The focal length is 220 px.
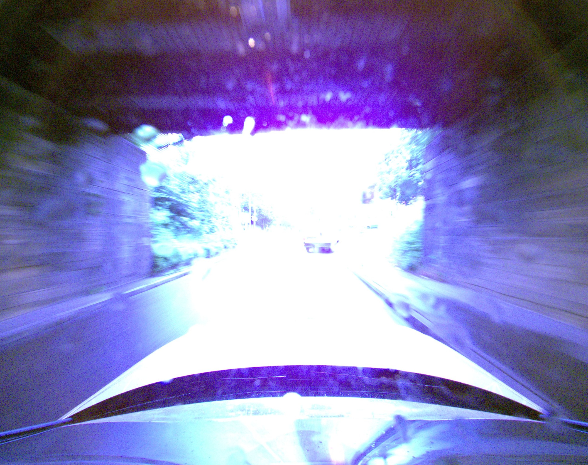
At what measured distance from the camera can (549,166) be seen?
3371mm

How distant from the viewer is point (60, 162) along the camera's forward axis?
4575 mm

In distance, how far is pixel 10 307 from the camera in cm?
366

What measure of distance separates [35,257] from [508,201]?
8756 mm

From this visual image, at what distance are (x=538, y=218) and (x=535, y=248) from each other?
0.48 m

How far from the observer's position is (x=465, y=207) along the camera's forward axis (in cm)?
515

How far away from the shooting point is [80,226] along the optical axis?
16.0ft

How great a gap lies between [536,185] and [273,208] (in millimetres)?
68450

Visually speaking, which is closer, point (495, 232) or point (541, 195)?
point (541, 195)

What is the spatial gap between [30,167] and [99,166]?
4.81 feet

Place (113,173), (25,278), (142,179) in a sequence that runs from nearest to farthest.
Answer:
1. (25,278)
2. (113,173)
3. (142,179)

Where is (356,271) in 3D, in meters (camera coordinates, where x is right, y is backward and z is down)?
(1.97, -7.41, 1.35)

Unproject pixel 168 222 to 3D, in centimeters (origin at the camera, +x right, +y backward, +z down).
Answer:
(-593, -1005, -39)

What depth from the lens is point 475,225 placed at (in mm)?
4821

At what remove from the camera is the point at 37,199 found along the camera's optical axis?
162 inches

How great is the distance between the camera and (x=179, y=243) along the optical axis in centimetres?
912

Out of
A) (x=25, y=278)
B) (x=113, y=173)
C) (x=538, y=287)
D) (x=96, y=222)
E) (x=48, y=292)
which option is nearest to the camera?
(x=538, y=287)

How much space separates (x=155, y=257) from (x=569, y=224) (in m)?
9.56

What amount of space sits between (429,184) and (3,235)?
9459 mm

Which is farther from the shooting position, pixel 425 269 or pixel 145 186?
pixel 145 186

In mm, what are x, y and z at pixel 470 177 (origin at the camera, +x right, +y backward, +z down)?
(3923, -5021, -1200)

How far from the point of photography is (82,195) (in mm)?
4959

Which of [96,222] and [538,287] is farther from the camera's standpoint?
[96,222]
